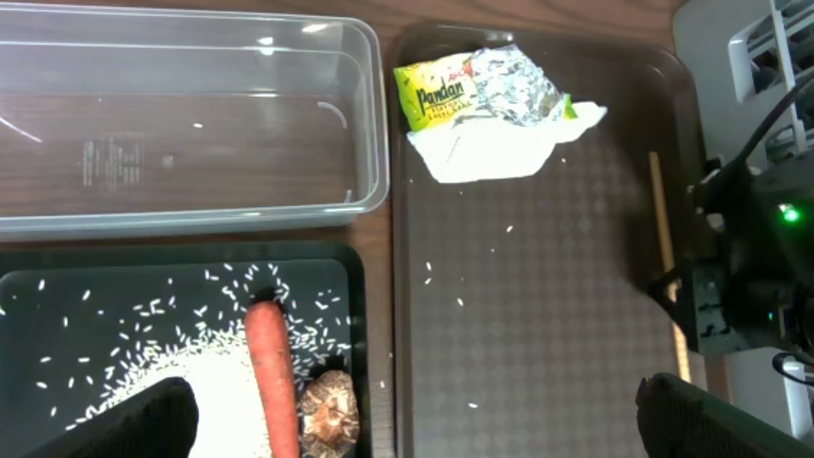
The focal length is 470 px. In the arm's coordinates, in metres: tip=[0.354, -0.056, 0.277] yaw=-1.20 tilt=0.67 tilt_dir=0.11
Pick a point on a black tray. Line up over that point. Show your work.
Black tray: at (525, 362)
Where the gripper would land: (341, 344)
Error right in the picture ≈ 0.151 m
Error up in the picture ≈ -0.014 m
Picture right, in the arm's axes = (cos(yaw), sin(yaw)) = (cos(-1.20), sin(-1.20)) = (0.362, -0.932)
Picture up, in the arm's axes = (-sin(yaw), cos(yaw)) = (0.932, 0.362)
Move = error right × picture right + error up × picture up = 0.151 × (0.362, -0.932) + (-0.014) × (0.932, 0.362) = (0.042, -0.146) m
Goal = tip + move = (0.354, -0.056) + (0.042, -0.146) = (0.396, -0.202) m
Length of the move = √(0.042² + (-0.146)²) = 0.152 m
Lined up before the move (within 0.02 m)? 0.152 ≥ 0.02, so no
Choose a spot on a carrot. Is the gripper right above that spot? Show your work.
Carrot: at (265, 327)
Where the gripper would land: (341, 344)
Error right in the picture ≈ -0.055 m
Error up in the picture ≈ 0.012 m
Picture right, in the arm's axes = (cos(yaw), sin(yaw)) = (cos(-1.20), sin(-1.20)) = (0.362, -0.932)
Picture up, in the arm's axes = (-sin(yaw), cos(yaw)) = (0.932, 0.362)
Move = error right × picture right + error up × picture up = -0.055 × (0.362, -0.932) + 0.012 × (0.932, 0.362) = (-0.009, 0.056) m
Goal = tip + move = (0.354, -0.056) + (-0.009, 0.056) = (0.345, 0.000) m
Length of the move = √((-0.009)² + 0.056²) = 0.057 m
Lined up (within 0.02 m)? 0.057 ≥ 0.02, so no
